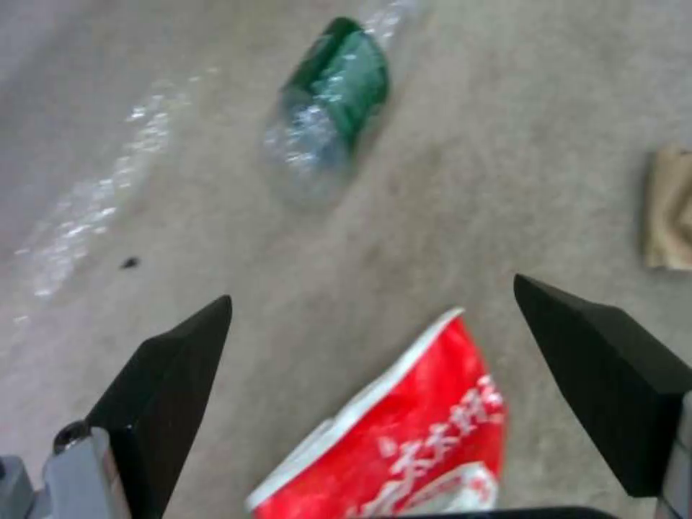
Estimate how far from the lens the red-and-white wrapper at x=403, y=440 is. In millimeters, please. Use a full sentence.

In camera coordinates, the red-and-white wrapper at x=403, y=440 has a depth of 225 mm.

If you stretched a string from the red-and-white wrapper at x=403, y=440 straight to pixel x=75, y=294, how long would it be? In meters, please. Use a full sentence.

The real-world distance between the red-and-white wrapper at x=403, y=440 and pixel x=75, y=294 is approximately 0.245 m.

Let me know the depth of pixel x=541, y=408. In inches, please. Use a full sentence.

Pixel x=541, y=408 is at a depth of 9.6 in.

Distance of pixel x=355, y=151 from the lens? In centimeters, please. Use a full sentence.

The camera is separated from pixel x=355, y=151 by 24.8 cm.

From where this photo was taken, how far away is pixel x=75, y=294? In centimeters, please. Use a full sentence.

The camera sees pixel x=75, y=294 at a depth of 25.6 cm.

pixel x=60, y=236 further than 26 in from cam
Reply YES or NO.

NO

